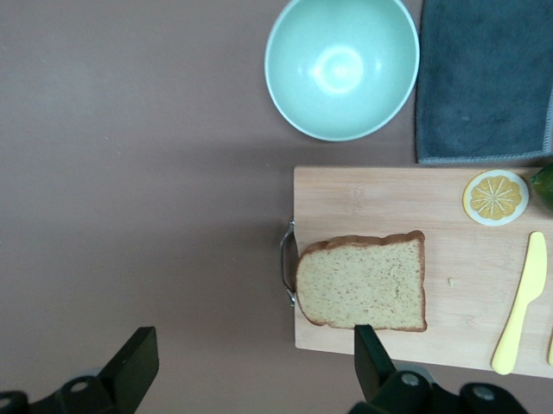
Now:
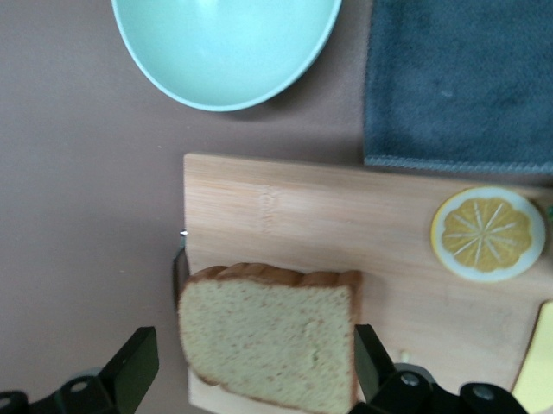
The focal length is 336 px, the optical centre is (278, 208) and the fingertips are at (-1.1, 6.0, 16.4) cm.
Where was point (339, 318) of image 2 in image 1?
[412, 261]
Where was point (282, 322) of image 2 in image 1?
[374, 270]
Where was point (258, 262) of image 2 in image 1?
[350, 234]
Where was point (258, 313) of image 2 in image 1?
[357, 267]
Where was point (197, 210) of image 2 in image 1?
[304, 205]
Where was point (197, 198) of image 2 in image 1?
[304, 197]
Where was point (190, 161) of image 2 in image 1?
[299, 172]
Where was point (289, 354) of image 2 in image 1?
[379, 291]
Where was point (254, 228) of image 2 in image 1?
[346, 212]
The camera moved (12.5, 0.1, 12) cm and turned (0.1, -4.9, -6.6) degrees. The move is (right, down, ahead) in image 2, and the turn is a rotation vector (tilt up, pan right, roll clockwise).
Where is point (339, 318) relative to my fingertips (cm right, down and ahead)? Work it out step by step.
Same point in image 1: (412, 261)
Lens distortion: small
Without the rotation = (412, 261) rotated by (-0.1, 4.9, 6.6) degrees = (439, 281)
Disparity in x = 439 − 339 = 100 px
Pixels from centre = 439 − 278 = 161 px
Depth = (focal length × move right − pixels from centre × move ahead) ÷ disparity = (336 × 12.5 − 161 × 12) ÷ 100 = (4200 − 1932) ÷ 100 = 2268 ÷ 100 = 22.7 cm
Right of the camera = (x − centre x) × depth ÷ focal length = (339 − 278) × 22.7 ÷ 336 = 4.1 cm
Down from the camera = (y − centre y) × depth ÷ focal length = (318 − 208) × 22.7 ÷ 336 = 7.4 cm
Offset = (right, down, depth) − fingertips = (4.1, 7.4, 22.7) − (-1.1, 6.0, 16.4) = (5.2, 1.4, 6.3) cm
If I closed now, would that point be between the fingertips? no
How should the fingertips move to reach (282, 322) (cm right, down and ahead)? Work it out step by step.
Same point in image 1: (374, 270)
Lens distortion: small
Without the rotation = (374, 270) rotated by (-0.1, 4.9, 6.6) degrees = (398, 285)
Disparity in x = 398 − 282 = 116 px
Pixels from centre = 398 − 278 = 120 px
Depth = (focal length × move right − pixels from centre × move ahead) ÷ disparity = (336 × 12.5 − 120 × 12) ÷ 116 = (4200 − 1440) ÷ 116 = 2760 ÷ 116 = 23.8 cm
Right of the camera = (x − centre x) × depth ÷ focal length = (282 − 278) × 23.8 ÷ 336 = 0.3 cm
Down from the camera = (y − centre y) × depth ÷ focal length = (322 − 208) × 23.8 ÷ 336 = 8.1 cm
Offset = (right, down, depth) − fingertips = (0.3, 8.1, 23.8) − (-1.1, 6.0, 16.4) = (1.4, 2.1, 7.4) cm
If I closed now, would that point be between the fingertips? no
